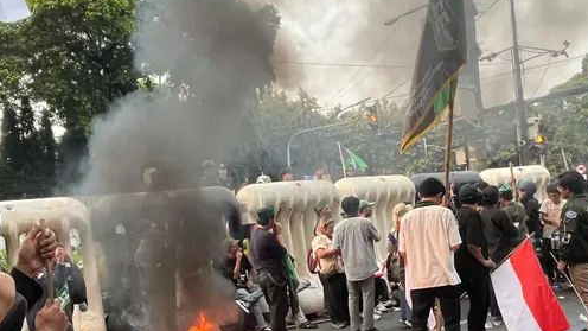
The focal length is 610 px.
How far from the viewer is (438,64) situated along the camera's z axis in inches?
222

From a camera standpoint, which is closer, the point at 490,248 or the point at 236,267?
the point at 490,248

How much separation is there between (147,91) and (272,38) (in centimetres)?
277

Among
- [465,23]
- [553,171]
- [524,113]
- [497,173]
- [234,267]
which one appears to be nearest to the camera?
[465,23]

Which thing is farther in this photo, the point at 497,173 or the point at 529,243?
the point at 497,173

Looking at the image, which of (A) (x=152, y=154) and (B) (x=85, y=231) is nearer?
(A) (x=152, y=154)

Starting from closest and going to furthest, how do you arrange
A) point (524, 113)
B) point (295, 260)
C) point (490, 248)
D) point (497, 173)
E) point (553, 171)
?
point (490, 248)
point (295, 260)
point (497, 173)
point (524, 113)
point (553, 171)

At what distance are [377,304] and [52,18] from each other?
34.3 feet

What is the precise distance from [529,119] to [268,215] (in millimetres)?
17641

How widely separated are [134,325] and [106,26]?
7969 millimetres

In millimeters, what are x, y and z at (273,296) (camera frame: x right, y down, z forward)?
(-255, 1604, 7556)

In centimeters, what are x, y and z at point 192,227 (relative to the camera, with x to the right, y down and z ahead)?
(-109, 66, 661)

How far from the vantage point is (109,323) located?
8211mm

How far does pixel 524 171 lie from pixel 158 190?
11.1 meters

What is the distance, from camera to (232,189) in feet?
31.3

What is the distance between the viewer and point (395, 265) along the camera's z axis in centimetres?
944

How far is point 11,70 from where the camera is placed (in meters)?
16.2

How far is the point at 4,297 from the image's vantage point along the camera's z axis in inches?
70.9

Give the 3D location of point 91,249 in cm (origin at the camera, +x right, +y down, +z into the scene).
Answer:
(-262, 109, 799)

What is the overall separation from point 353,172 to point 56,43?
819 cm

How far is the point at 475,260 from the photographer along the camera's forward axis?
637 cm

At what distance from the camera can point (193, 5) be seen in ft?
20.5

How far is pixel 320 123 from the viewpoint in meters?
26.1
